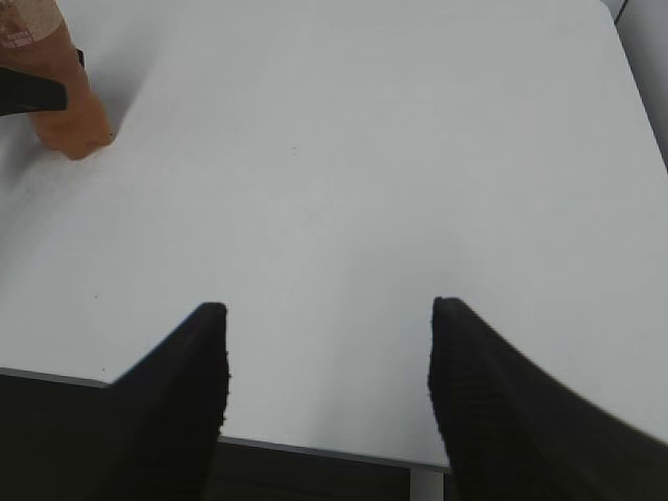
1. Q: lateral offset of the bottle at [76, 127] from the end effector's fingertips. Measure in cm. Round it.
left by 21 cm
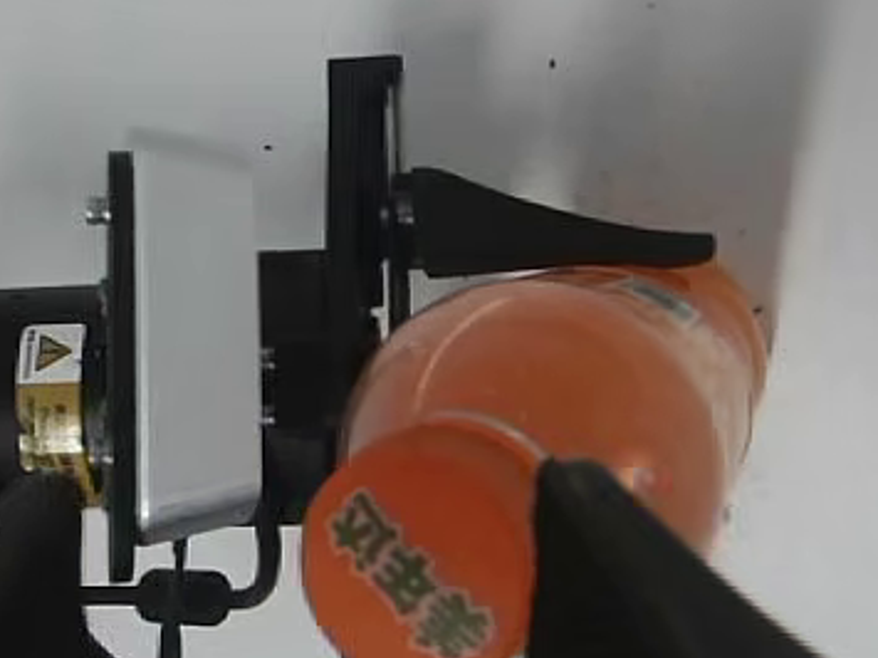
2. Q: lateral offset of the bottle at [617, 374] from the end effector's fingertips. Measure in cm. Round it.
right by 4 cm
